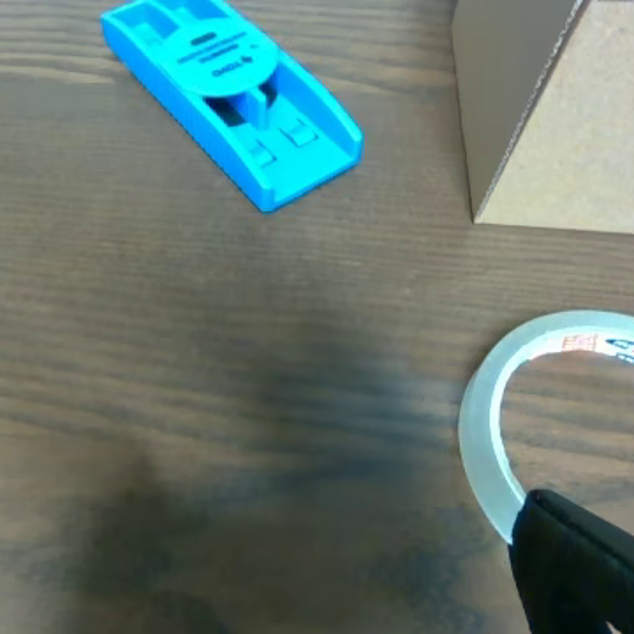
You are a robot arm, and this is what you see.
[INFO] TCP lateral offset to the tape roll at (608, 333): right 13 centimeters
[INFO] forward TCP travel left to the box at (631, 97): 12 centimeters
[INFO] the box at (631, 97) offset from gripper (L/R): right 12 centimeters
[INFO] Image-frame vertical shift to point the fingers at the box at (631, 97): up
